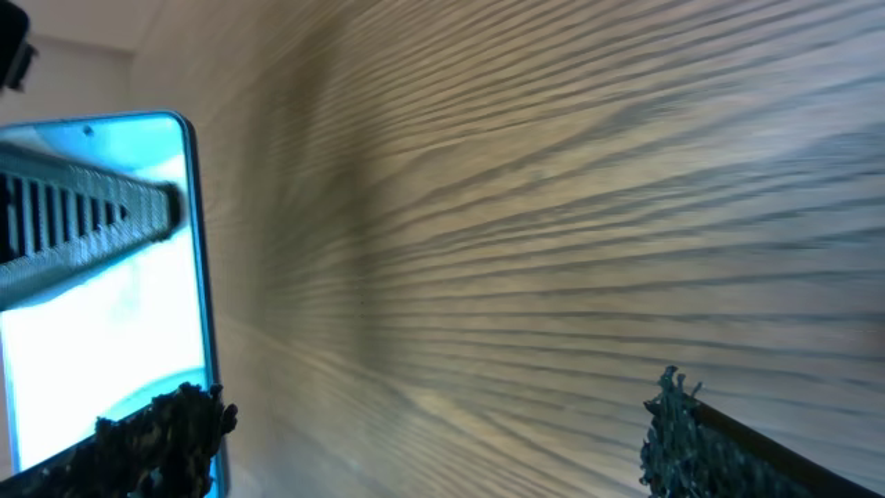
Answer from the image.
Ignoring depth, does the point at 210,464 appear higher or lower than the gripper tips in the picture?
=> lower
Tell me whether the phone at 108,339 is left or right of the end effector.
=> left
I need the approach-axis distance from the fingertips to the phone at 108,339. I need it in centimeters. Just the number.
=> 6.9
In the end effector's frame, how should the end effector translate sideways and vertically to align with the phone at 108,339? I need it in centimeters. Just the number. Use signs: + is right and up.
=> [-12.8, -3.3]
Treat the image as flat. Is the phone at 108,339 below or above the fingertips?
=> above
